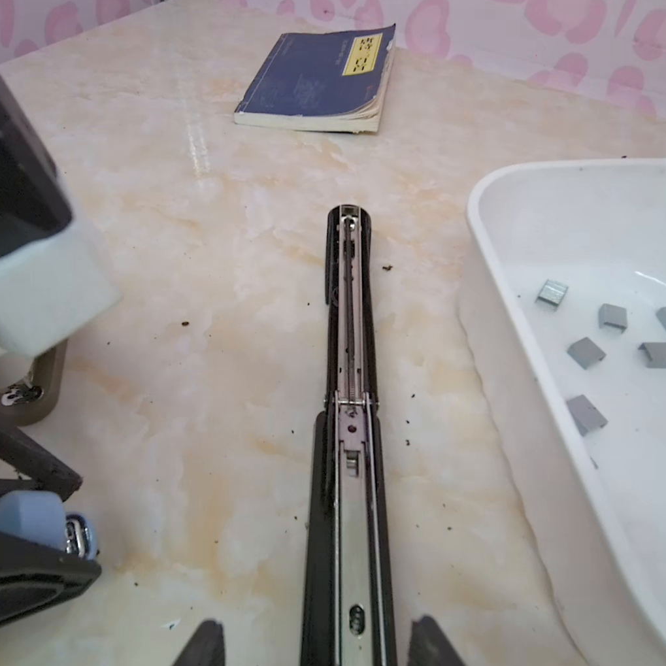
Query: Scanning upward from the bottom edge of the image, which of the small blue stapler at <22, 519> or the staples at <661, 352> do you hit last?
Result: The staples.
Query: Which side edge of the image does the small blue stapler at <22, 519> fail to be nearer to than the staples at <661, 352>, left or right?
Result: Right.
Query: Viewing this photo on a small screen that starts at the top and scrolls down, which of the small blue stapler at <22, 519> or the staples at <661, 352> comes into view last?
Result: The small blue stapler.
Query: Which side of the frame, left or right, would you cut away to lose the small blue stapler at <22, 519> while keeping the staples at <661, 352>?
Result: Left.
